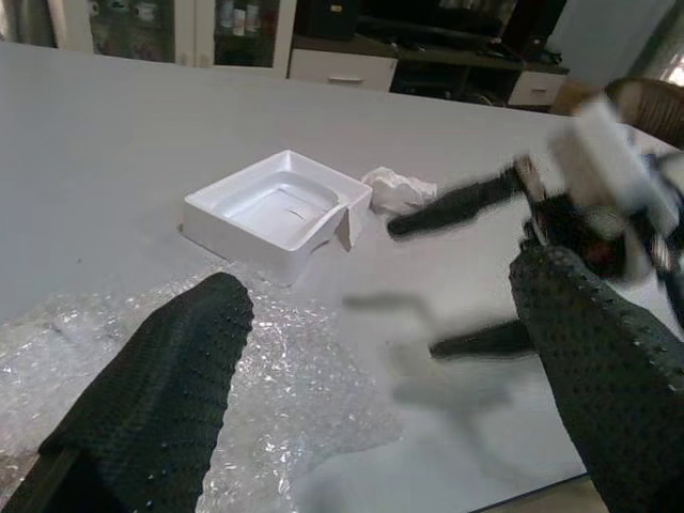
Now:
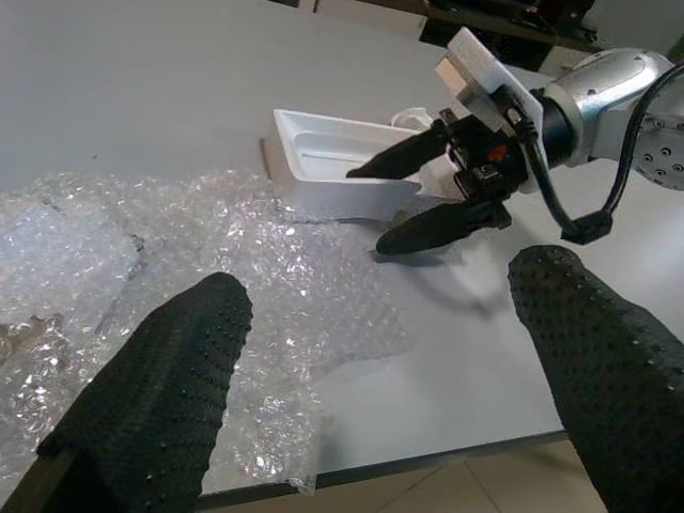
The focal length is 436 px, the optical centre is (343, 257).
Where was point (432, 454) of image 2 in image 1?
out of view
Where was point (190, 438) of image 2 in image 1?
on the gripper
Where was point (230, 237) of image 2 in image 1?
hidden
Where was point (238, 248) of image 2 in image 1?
hidden
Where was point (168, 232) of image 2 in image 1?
hidden
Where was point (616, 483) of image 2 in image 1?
on the gripper
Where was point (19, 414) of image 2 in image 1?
out of view
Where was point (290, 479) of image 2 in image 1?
out of view
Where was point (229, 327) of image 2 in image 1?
on the gripper
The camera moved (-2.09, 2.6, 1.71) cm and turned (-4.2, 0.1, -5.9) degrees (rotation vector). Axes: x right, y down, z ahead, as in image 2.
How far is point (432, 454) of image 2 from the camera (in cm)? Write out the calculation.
In image 1: out of view, so can't triangulate
Depth by eye ~ 19.4 cm
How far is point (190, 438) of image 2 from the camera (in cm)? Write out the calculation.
In image 1: it moves with the camera, so can't triangulate
Depth by eye ~ 6.9 cm
